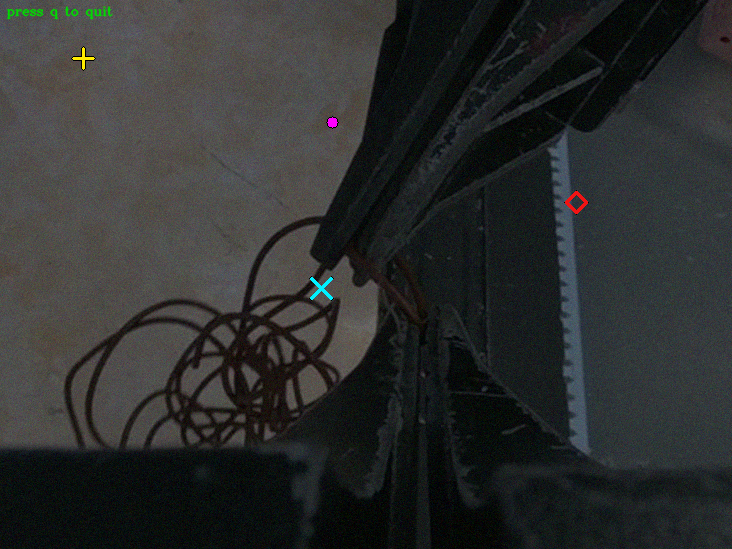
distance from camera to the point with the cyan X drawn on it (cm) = 44.9
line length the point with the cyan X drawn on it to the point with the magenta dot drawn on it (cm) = 12.0
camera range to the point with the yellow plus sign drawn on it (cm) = 46.7
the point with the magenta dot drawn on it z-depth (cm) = 49.4
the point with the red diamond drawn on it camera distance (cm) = 51.3
